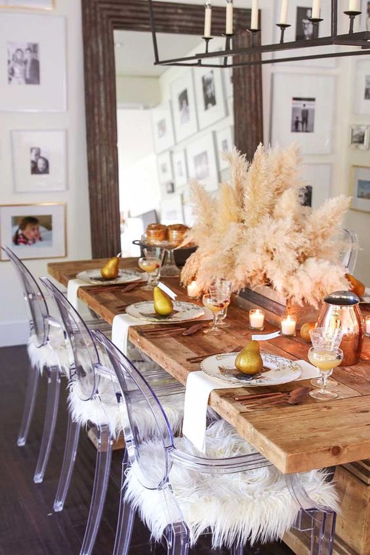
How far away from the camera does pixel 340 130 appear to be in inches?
217

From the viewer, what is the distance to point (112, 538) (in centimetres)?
253

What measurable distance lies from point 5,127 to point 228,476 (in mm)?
3241

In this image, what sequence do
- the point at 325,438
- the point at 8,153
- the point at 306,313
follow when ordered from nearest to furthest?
the point at 325,438 < the point at 306,313 < the point at 8,153

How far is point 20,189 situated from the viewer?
4.61 m

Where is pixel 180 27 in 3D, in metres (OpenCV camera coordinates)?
(-0.03, -1.73, 4.76)

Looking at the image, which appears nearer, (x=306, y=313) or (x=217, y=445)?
(x=217, y=445)

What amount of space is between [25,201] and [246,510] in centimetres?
324

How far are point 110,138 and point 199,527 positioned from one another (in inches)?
129

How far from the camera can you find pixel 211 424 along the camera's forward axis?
2383 mm

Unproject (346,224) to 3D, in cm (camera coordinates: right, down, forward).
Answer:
(133, -44, 566)

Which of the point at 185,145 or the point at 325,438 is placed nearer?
the point at 325,438

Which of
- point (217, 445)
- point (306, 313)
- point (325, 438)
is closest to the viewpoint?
point (325, 438)

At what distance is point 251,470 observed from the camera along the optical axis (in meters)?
2.02

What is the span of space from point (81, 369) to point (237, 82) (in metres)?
3.10

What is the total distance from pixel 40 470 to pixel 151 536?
0.88 metres

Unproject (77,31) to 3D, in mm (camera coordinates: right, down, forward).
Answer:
(-709, -1624, 4551)

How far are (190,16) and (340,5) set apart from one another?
4.17 feet

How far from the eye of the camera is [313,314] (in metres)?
2.61

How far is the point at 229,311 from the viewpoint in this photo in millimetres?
2824

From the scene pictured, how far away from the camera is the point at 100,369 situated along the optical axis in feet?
8.00

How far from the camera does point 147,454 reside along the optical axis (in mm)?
1975

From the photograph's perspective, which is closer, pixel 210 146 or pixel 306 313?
pixel 306 313
